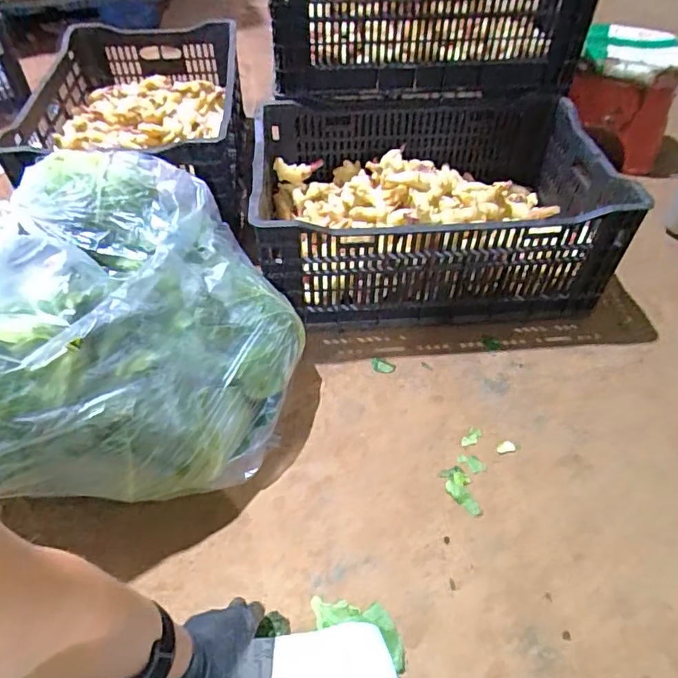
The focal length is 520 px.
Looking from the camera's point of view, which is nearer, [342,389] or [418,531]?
[418,531]

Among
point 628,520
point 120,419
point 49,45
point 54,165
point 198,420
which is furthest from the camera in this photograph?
point 49,45

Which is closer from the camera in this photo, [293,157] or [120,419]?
[120,419]

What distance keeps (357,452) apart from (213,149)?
1.827 ft

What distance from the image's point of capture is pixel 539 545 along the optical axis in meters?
0.658

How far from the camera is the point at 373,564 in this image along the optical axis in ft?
2.124

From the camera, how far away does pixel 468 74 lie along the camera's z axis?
1.022m

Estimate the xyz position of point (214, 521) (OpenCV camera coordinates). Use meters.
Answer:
(-0.165, 0.243, 0.690)

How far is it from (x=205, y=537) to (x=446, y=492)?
327mm

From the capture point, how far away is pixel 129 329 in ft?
1.908

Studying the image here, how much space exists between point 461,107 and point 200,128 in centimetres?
54.3

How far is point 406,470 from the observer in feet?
2.401

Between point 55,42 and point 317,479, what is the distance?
1.829 m

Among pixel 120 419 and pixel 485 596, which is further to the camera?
pixel 485 596

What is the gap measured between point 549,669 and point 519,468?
0.243m

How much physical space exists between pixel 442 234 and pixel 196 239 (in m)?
0.359

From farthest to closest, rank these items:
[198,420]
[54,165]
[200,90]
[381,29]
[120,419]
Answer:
[200,90] > [381,29] > [54,165] > [198,420] > [120,419]

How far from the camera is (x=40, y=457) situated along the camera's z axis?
1.767 ft

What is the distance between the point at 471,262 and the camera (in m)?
0.822

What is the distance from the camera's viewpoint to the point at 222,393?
64.5cm

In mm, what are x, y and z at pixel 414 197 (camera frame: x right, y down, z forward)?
(121, -227, 833)

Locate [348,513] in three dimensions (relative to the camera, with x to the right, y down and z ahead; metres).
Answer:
(0.013, 0.233, 0.691)

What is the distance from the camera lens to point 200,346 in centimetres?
63.1
